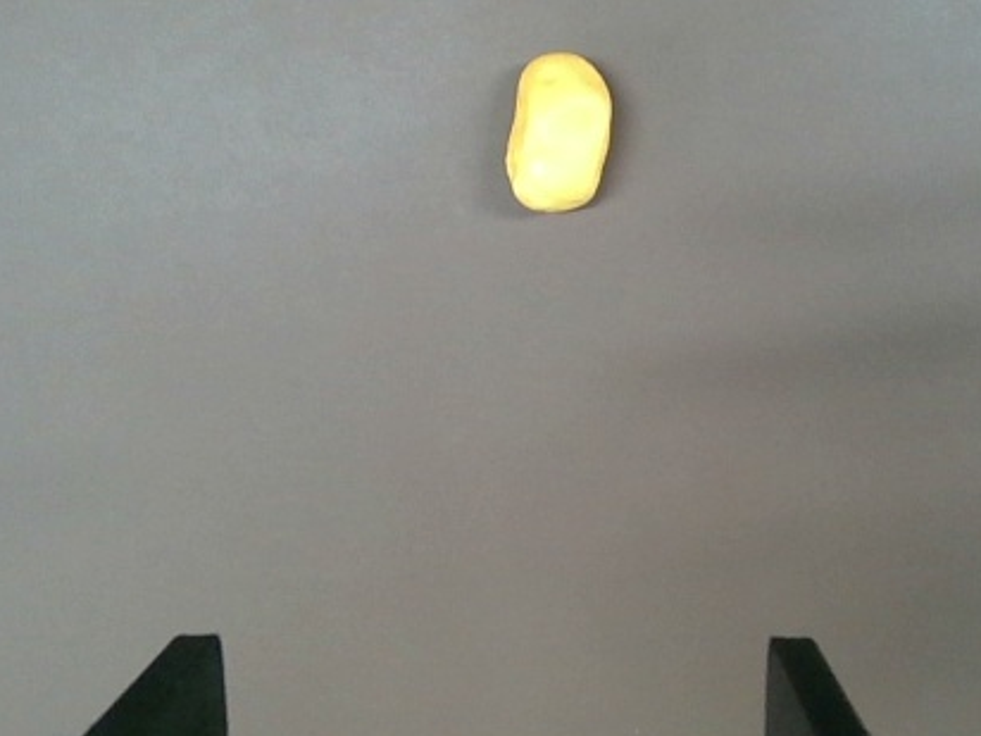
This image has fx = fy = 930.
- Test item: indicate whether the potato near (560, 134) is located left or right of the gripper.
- Confirmed: right.
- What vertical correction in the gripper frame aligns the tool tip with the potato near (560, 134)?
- The gripper should go 6.0 in up.
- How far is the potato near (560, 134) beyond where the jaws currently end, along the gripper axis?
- About 14.7 in.
